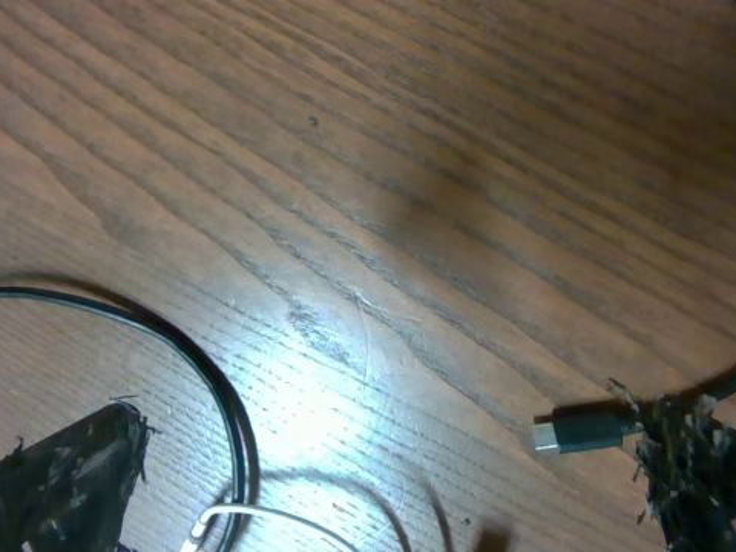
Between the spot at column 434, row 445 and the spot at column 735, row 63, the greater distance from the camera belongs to the spot at column 434, row 445.
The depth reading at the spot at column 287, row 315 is 0.181 meters.
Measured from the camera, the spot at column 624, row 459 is 0.162 meters away.
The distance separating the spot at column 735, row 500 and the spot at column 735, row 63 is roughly 0.129 meters.
